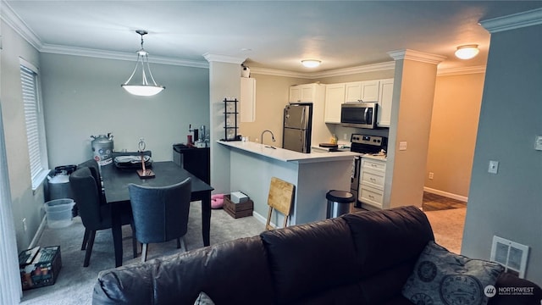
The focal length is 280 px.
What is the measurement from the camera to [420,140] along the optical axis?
443 centimetres

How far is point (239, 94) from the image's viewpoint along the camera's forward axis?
16.3 feet

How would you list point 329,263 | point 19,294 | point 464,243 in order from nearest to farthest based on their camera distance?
point 329,263, point 19,294, point 464,243

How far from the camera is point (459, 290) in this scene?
1617 mm

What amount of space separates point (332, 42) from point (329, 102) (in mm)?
2240

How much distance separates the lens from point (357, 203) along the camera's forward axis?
4.97m

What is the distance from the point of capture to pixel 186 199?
2.71 meters

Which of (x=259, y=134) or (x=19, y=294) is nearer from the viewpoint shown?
(x=19, y=294)

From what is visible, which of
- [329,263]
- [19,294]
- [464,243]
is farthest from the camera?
[464,243]

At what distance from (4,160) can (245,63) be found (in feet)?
13.0

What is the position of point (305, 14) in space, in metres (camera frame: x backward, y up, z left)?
(-2.59, 1.26, -0.32)

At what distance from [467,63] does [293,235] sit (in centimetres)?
499

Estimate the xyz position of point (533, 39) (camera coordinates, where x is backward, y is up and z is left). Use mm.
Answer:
(-2484, 997, -2311)

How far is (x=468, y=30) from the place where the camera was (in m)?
2.95

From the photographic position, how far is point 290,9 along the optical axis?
246cm

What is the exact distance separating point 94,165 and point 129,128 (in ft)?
5.01

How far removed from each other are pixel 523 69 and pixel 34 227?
5413 mm

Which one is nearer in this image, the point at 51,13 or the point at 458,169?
the point at 51,13

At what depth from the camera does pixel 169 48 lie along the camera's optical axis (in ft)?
14.0

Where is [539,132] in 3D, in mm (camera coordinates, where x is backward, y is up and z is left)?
(-2438, 172, -2319)

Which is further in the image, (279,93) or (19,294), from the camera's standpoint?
(279,93)

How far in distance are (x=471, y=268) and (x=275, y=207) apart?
88.1 inches

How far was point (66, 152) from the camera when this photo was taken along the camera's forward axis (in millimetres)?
4520
